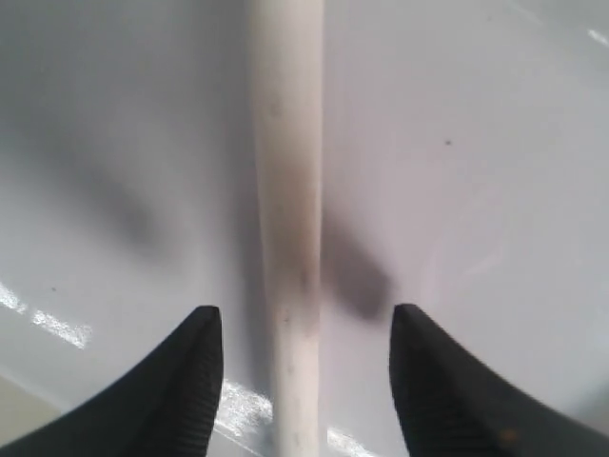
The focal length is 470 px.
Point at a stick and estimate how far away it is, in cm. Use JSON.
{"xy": [290, 190], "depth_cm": 11.0}
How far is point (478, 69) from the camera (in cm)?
9.4
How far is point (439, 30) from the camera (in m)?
0.092
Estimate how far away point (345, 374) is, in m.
0.140
